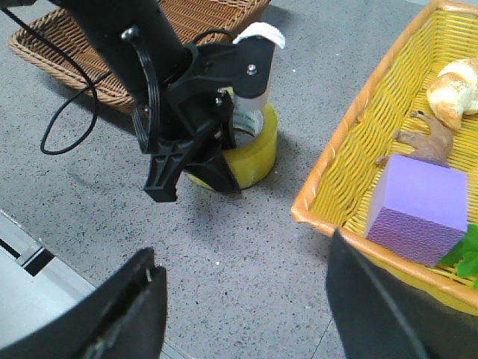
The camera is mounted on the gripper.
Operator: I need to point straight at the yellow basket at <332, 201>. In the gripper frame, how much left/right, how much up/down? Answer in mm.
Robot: You'd move 80 millimeters to the right and 68 millimeters down.
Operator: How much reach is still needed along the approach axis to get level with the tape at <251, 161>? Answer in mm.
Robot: Still 241 millimeters.
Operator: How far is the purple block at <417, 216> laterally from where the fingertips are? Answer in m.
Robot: 0.130 meters to the right or so.
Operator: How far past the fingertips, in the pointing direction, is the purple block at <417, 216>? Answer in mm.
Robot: The purple block at <417, 216> is 148 millimeters ahead.
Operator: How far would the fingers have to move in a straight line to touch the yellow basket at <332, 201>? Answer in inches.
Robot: 8.7 inches, roughly.
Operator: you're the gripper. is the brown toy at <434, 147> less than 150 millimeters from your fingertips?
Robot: No.
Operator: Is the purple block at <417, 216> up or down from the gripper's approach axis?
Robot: To aim directly at the purple block at <417, 216>, the end effector must shift, in its own frame, down.
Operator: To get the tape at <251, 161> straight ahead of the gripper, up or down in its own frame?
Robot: To aim directly at the tape at <251, 161>, the end effector must shift, in its own frame, down.
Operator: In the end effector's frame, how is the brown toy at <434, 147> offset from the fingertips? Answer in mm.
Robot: In the gripper's own frame, the offset from the fingertips to the brown toy at <434, 147> is 188 millimeters to the right, 35 millimeters down and 250 millimeters forward.
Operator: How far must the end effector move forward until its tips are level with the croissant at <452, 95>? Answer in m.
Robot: Estimated 0.307 meters.
